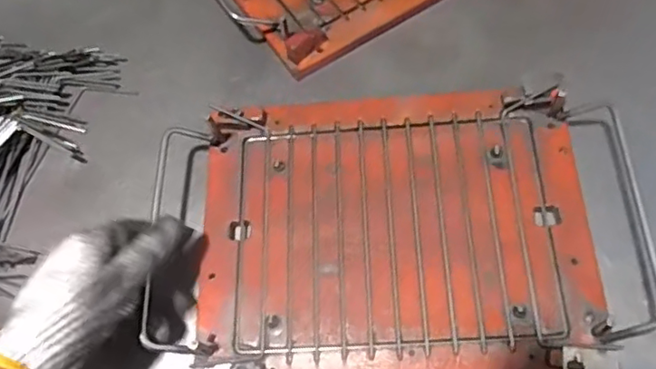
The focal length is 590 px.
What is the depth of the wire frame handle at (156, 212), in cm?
45.6
